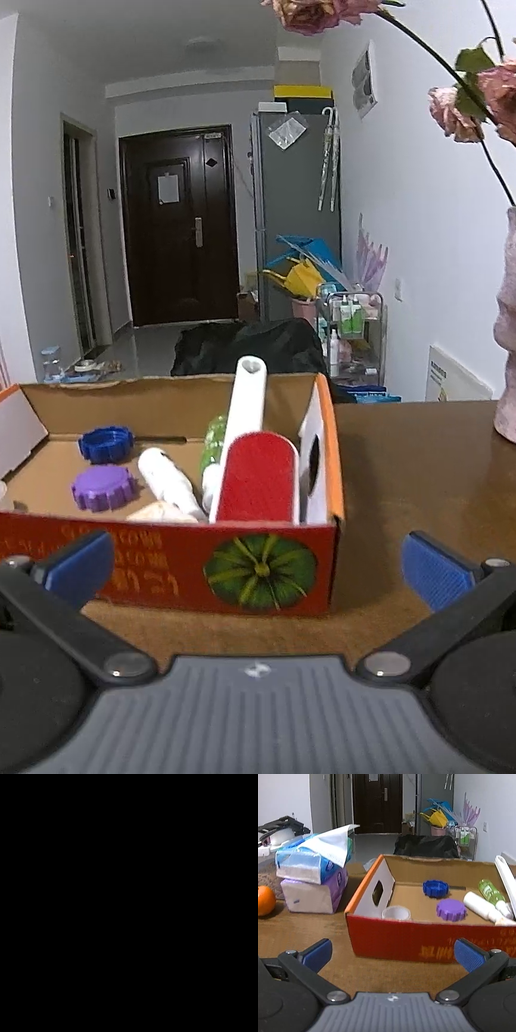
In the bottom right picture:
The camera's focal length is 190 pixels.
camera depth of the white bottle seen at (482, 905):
31 cm.
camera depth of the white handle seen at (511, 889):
29 cm.
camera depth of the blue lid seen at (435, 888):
39 cm.
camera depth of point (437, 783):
233 cm.
